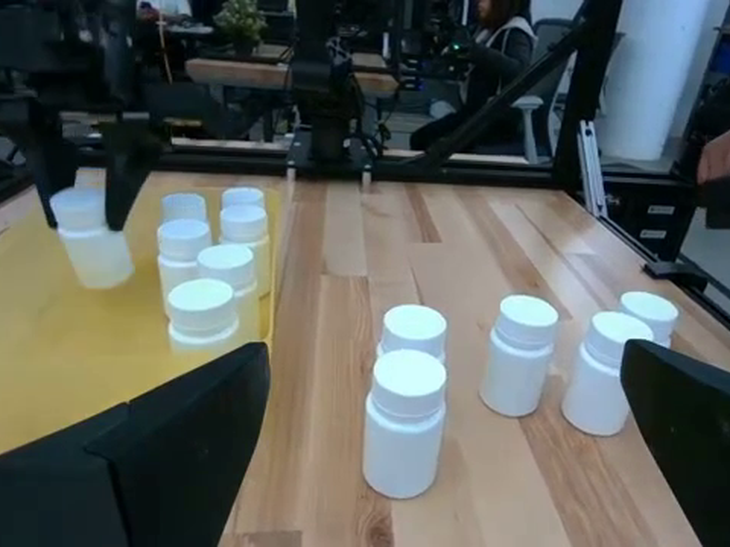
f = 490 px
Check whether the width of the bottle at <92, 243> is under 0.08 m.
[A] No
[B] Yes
B
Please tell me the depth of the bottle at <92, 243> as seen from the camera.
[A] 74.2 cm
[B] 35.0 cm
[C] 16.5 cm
B
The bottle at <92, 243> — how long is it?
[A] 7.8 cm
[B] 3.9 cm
A
